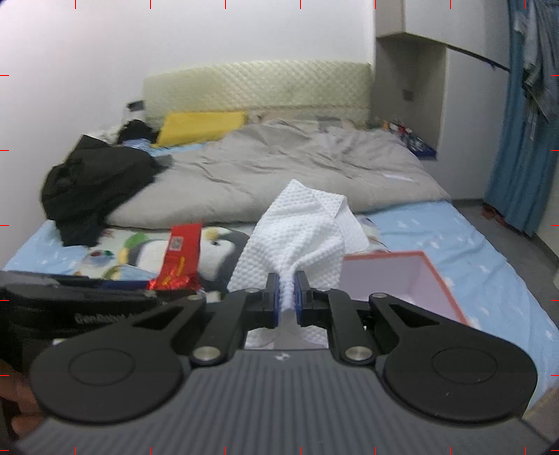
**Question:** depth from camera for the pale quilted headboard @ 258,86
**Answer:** 176.3 cm

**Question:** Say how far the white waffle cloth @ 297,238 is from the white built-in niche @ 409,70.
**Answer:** 220.5 cm

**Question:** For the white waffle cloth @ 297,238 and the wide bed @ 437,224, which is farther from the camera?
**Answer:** The wide bed

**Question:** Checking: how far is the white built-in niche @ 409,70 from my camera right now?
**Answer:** 170.8 cm

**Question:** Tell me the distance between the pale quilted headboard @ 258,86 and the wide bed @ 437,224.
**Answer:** 158.2 cm

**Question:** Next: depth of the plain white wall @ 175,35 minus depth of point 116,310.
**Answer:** 145.4 cm

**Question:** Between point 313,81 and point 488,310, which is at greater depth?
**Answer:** Point 313,81

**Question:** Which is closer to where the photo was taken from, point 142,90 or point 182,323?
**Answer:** Point 182,323

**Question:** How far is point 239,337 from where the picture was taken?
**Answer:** 7.0 cm

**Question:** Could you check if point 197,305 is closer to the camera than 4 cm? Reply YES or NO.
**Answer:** NO

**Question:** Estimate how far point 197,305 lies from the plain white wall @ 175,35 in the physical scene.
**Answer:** 222.0 cm

